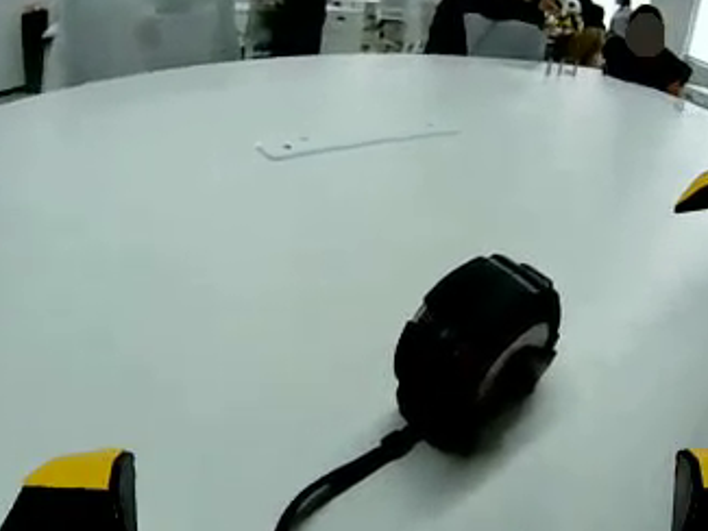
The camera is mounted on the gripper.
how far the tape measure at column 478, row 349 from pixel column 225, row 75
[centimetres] 86.8 centimetres
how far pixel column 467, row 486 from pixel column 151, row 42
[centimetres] 106.9 centimetres
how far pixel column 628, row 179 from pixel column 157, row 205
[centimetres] 60.0 centimetres
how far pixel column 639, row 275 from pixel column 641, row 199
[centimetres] 21.2 centimetres
